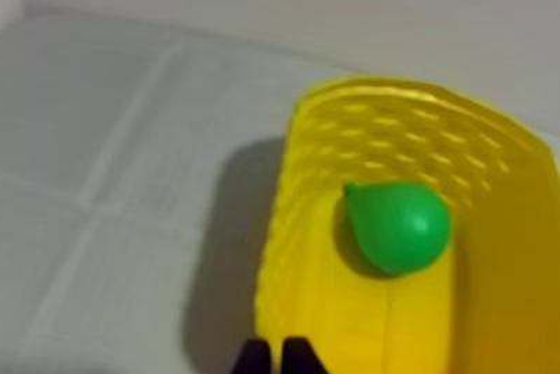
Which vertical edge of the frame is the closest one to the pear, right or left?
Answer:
right
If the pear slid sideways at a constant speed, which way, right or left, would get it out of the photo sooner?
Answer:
right
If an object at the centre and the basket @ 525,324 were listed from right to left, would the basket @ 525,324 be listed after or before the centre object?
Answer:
before
